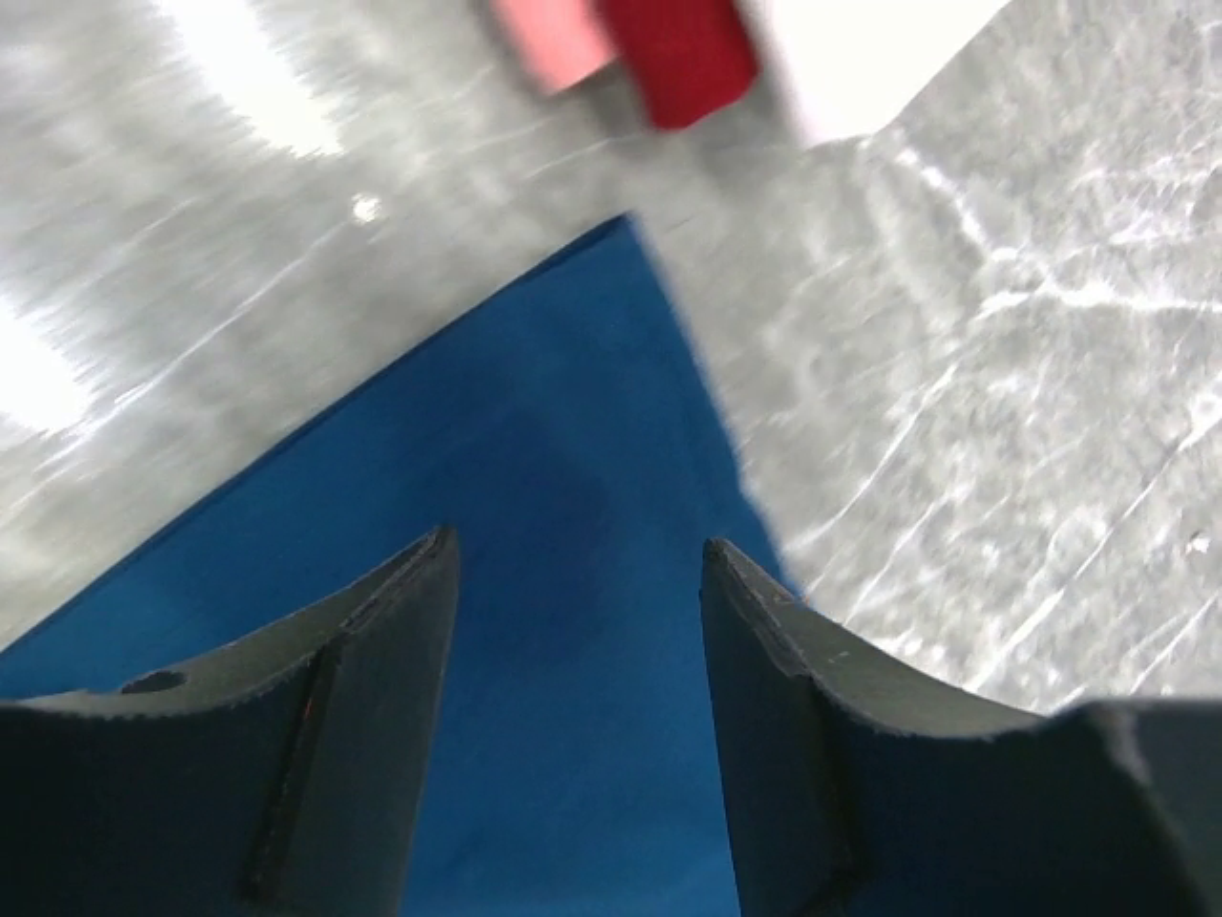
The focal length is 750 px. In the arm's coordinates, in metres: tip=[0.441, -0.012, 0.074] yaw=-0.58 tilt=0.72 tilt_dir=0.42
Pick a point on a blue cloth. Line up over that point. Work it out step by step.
Blue cloth: pixel (554, 428)
Spot straight below the gripper: (495, 472)
Error right in the image ≈ 0.017 m
Error up in the image ≈ 0.010 m
Image right, in the arm's axes = (cos(yaw), sin(yaw)) = (cos(-0.58), sin(-0.58)) = (0.836, -0.548)
Image up, in the arm's axes = (-sin(yaw), cos(yaw)) = (0.548, 0.836)
Move = error right × image right + error up × image up = 0.017 × (0.836, -0.548) + 0.010 × (0.548, 0.836) = (0.020, -0.001) m
Target = tip + move = (0.441, -0.012) + (0.020, -0.001) = (0.461, -0.013) m
Length of the move = √(0.020² + (-0.001)²) = 0.02002 m
Lined up to begin with (within 0.02 m)? 0.02002 ≥ 0.02, so no
